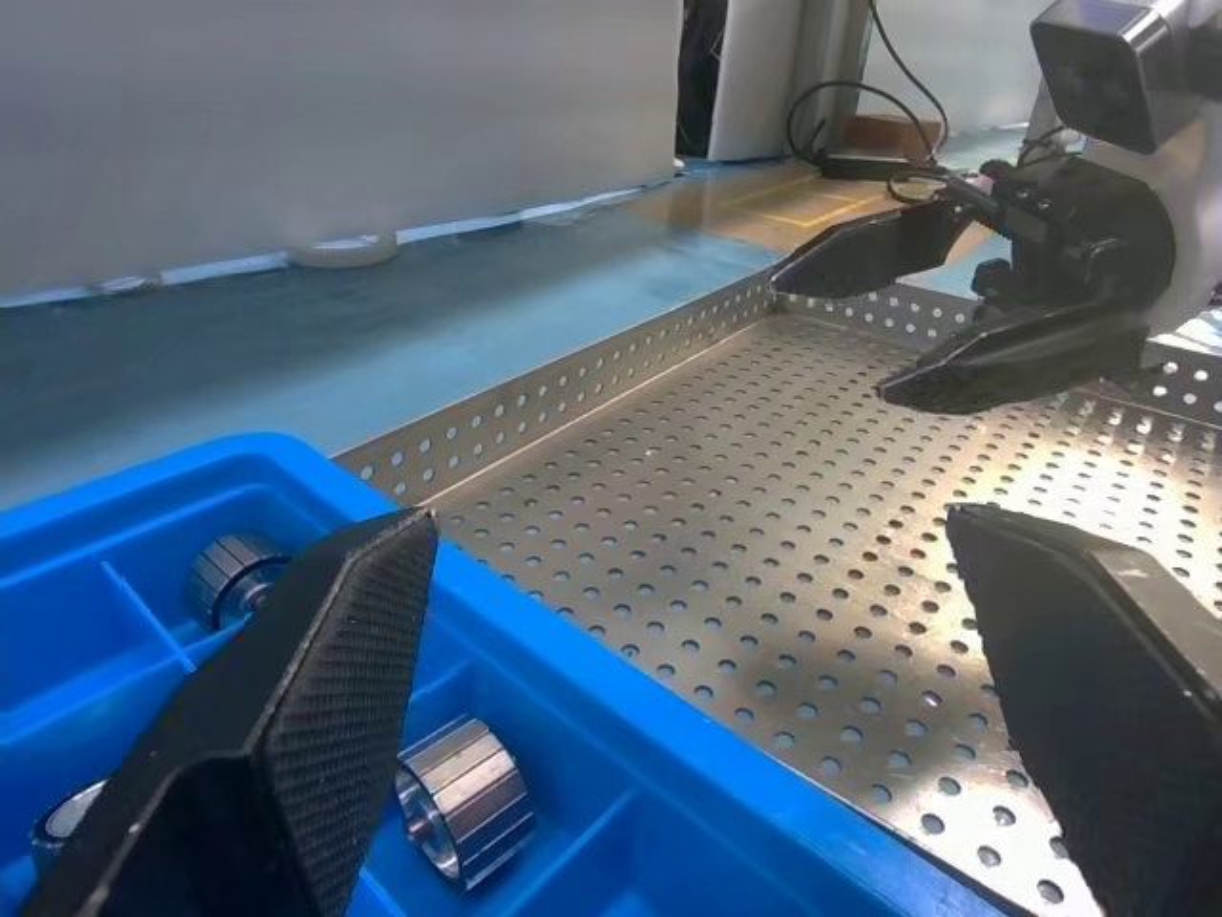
<question>I need the width of the metal roller near (x=461, y=788). [centimeters] Just the number.</question>
<answer>3.0</answer>
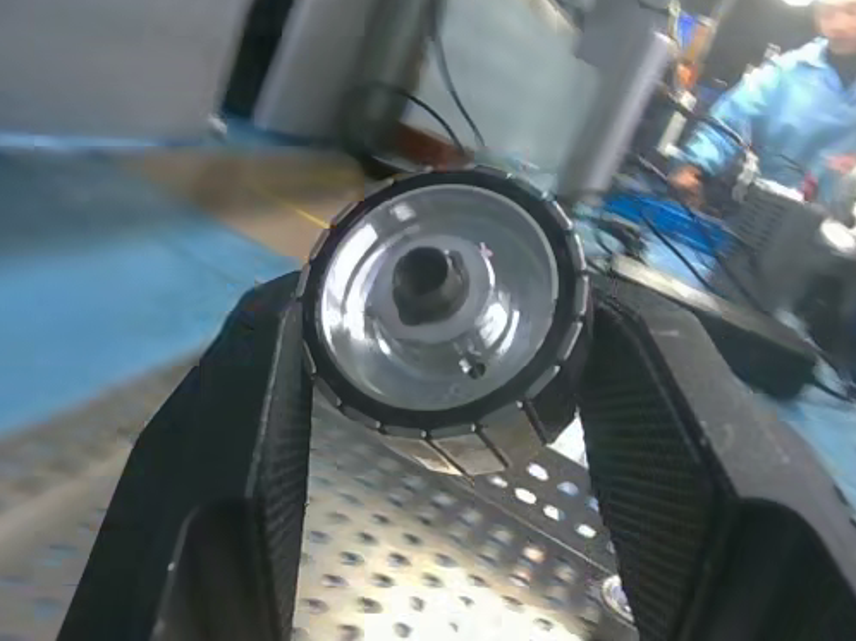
<question>I need the width of the ribbed metal roller near (x=446, y=284). [centimeters] Just the number.</question>
<answer>3.7</answer>
